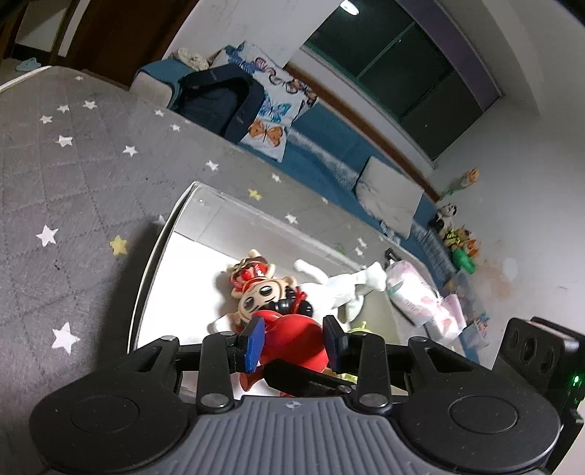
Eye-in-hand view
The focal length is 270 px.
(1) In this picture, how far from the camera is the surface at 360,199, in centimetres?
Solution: That's 191.5 cm.
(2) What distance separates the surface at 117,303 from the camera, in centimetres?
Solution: 18.6 cm.
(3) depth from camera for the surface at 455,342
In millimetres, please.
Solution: 621 mm.
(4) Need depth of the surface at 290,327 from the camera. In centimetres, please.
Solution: Maybe 16.4 cm.
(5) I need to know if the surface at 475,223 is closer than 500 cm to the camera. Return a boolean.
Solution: true
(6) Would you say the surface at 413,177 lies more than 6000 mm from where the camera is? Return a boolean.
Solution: false
